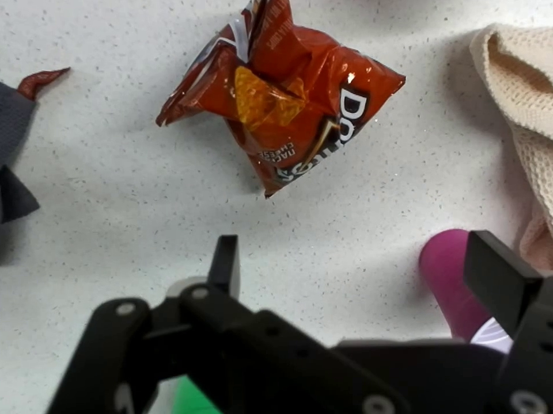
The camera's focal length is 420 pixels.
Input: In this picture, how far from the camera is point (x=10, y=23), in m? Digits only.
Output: 0.276
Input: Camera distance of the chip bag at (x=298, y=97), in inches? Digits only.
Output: 9.4
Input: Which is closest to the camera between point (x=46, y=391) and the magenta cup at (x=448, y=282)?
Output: magenta cup at (x=448, y=282)
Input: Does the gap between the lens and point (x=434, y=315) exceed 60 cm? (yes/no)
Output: no
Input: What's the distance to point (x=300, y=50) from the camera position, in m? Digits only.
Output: 0.233
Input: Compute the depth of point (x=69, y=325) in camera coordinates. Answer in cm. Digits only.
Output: 39.3
